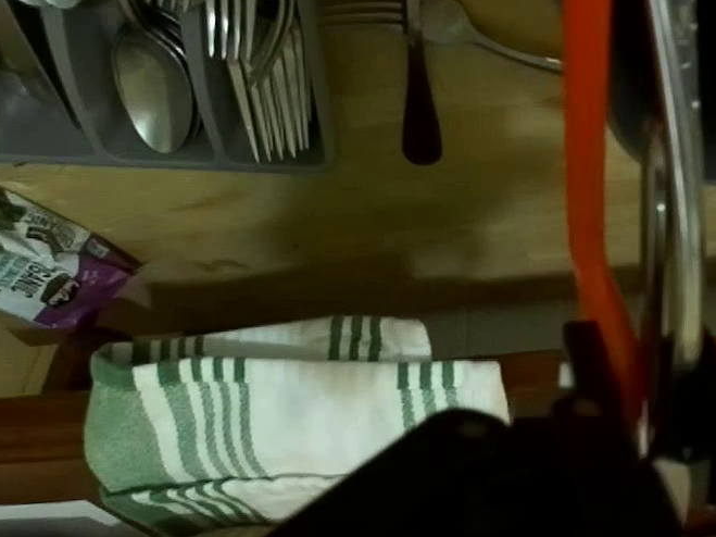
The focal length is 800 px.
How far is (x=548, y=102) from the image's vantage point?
42.8 centimetres

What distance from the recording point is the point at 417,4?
1.250 ft

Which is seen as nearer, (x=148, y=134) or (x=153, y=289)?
(x=148, y=134)

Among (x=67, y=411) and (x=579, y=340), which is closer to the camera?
(x=579, y=340)

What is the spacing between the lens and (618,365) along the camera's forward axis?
0.453ft

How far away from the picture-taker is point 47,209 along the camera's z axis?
56.0 cm

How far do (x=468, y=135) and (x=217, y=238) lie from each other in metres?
0.198

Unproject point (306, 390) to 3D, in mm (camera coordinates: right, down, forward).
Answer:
(-25, 64, 421)

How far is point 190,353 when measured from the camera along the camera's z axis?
18.57 inches

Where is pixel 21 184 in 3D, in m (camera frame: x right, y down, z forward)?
(-0.207, -0.052, 0.542)

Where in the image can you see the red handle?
[587, 89]

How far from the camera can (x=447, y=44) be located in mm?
400

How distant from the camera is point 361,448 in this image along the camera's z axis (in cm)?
42.1

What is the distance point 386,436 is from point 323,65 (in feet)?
0.613

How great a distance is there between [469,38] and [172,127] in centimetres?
15.7

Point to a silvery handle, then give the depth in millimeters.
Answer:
(678, 112), 122 millimeters

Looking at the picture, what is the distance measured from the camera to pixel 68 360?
0.553m

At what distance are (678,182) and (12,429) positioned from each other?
0.468 m

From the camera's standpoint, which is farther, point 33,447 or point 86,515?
point 86,515
